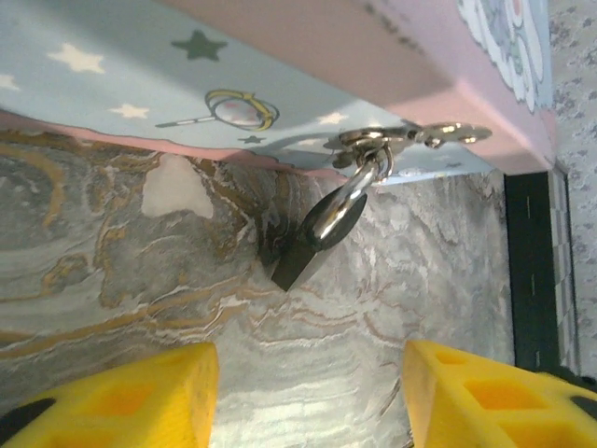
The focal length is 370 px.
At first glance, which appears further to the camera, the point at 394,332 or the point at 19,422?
the point at 394,332

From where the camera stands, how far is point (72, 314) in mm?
79

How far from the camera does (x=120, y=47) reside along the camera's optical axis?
0.05 metres

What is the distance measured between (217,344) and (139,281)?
0.104ft

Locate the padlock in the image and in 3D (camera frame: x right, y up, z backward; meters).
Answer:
(304, 252), at (0.002, -0.008, -0.108)

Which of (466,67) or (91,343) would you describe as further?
(91,343)

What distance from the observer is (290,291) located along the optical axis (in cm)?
13.4

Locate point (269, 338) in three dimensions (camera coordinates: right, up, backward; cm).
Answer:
(-0.9, -3.9, -12.4)

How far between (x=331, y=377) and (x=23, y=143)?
131mm

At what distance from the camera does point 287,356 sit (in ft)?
0.43

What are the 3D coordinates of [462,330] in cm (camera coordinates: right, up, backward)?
(12.7, -8.1, -27.8)

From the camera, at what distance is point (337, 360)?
154 millimetres

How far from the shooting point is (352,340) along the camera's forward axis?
163 millimetres

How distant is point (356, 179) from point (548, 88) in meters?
0.09

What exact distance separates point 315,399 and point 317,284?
0.146ft

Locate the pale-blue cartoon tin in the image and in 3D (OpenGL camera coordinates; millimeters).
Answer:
(279, 84), at (-3, 22, -59)

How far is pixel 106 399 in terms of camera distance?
0.232 feet

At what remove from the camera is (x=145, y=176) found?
3.69 inches

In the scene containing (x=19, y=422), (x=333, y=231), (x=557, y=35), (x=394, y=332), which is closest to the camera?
(x=19, y=422)
